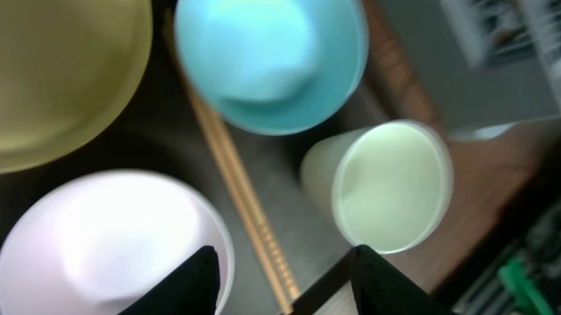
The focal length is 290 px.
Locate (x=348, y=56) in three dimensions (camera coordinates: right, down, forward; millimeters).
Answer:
(46, -68, 196)

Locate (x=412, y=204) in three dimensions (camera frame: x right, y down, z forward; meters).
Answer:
(0.085, 0.030, 0.186)

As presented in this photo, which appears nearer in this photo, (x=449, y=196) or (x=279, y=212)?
(x=279, y=212)

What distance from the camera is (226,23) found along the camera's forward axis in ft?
0.69

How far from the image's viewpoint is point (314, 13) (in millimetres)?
210

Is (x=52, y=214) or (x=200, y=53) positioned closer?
(x=52, y=214)

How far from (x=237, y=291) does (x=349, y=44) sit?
0.20m

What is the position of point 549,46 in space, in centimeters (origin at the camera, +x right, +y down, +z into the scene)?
(16.3, -6.7, 17.4)

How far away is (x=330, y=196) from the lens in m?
0.16

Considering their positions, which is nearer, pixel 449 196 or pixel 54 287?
pixel 54 287

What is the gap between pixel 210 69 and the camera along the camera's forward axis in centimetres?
20.9

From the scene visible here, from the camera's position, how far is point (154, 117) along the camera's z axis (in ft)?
0.67

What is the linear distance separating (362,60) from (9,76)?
0.731 feet

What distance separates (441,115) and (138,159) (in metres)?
0.26

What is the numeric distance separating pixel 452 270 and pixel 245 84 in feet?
0.90

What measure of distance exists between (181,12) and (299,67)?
0.313ft

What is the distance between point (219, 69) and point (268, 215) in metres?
0.12

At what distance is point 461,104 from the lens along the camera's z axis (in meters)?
0.24

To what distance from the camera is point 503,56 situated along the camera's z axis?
0.20 meters

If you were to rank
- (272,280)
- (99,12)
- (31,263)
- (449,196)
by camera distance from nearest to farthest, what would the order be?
(31,263), (99,12), (272,280), (449,196)

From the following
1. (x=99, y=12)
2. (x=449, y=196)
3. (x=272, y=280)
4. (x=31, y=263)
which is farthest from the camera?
(x=449, y=196)

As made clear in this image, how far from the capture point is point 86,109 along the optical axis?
0.19m

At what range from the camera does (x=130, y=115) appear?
201 millimetres
